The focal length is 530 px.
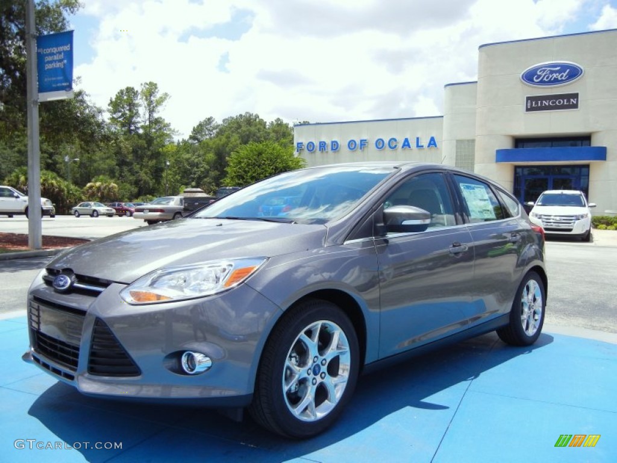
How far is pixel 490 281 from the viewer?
4.21 metres

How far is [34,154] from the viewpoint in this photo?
489 inches

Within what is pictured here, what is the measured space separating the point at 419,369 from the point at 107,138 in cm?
1450

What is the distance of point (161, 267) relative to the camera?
268 cm

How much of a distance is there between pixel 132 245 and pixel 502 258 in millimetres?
2941

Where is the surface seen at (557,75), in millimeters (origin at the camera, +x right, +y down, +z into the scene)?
(14021, -8765, 29594)

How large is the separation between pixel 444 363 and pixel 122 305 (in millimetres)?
2843

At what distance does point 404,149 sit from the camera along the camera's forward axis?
37.2 metres

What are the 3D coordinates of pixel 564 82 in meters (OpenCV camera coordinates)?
(14.40, -8.37, 29.53)

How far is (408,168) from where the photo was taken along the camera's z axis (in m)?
3.89

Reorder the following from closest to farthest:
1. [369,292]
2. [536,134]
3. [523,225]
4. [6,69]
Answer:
[369,292] → [523,225] → [6,69] → [536,134]

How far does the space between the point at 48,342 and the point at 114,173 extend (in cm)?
7695

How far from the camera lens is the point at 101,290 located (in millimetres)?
2713

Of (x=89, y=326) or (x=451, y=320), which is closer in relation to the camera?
(x=89, y=326)

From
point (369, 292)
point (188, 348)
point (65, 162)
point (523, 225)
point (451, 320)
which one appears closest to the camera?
point (188, 348)

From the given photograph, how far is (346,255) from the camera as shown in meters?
3.09

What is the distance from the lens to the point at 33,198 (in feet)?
41.2

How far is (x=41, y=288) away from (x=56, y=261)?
19 cm

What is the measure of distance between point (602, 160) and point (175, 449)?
103 feet

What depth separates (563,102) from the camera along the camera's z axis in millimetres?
29750

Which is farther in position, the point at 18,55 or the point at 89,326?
the point at 18,55

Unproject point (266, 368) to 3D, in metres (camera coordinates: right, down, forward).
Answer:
(-0.21, 0.69, 2.65)

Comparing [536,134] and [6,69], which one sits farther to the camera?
[536,134]
